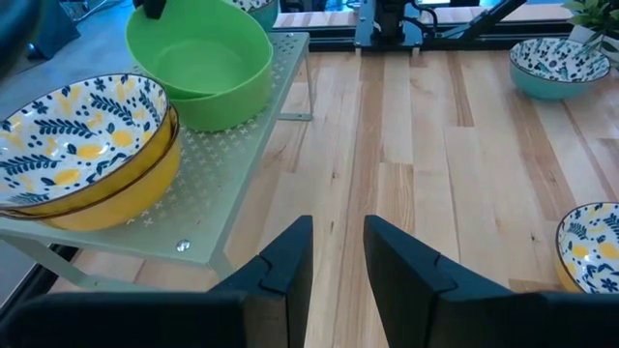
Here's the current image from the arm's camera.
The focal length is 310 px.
> Report the depth value at the point at (247, 77).
(A) 6 inches (B) 1 inch (C) 12 inches (D) 3 inches
C
> Next, the distance between the point at (309, 244) and the point at (247, 77).
(A) 10 inches (B) 17 inches
A
> Quick one: the point at (175, 153) or the point at (486, 131), which is farther out from the camera?
(A) the point at (175, 153) (B) the point at (486, 131)
B
> depth of the point at (309, 244)
(A) 28 inches (B) 3 inches (C) 14 inches (D) 7 inches
B
> Say the depth of the point at (76, 86).
(A) 9 inches (B) 6 inches (C) 3 inches
A
